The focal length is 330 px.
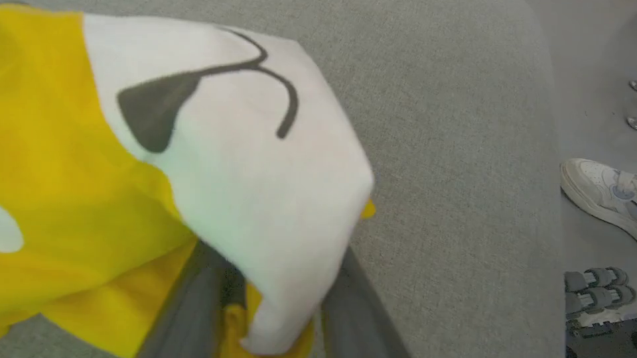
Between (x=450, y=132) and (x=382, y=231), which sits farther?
(x=450, y=132)

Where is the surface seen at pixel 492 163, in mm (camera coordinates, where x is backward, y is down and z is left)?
(-210, -10, -104)

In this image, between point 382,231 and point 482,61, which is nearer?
point 382,231

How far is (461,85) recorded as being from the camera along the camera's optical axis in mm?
241

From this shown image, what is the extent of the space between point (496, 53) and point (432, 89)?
0.091 meters

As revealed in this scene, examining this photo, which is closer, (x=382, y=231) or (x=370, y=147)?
(x=382, y=231)

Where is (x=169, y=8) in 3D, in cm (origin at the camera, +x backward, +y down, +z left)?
(-21.8, -12.4, 10.8)

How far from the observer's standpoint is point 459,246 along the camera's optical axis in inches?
6.91

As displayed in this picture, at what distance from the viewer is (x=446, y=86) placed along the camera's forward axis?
0.777 feet

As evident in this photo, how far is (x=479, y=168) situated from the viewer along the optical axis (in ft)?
0.676

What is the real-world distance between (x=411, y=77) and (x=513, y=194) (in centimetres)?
9.7

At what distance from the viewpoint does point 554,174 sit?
222mm

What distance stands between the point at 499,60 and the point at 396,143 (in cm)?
14.5

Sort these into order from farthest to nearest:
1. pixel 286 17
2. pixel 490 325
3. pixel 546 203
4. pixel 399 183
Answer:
pixel 286 17 > pixel 546 203 > pixel 399 183 > pixel 490 325

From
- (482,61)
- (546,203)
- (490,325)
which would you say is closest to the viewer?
(490,325)

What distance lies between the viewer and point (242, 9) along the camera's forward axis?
0.230m

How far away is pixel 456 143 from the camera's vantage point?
0.691 feet

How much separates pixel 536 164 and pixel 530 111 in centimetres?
4.7

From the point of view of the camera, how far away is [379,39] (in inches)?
9.67

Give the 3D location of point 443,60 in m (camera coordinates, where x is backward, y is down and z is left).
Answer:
(-0.252, -0.090, -0.094)

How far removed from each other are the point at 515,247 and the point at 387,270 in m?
0.077

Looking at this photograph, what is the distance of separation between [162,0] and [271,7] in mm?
82

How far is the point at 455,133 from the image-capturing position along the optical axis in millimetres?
215
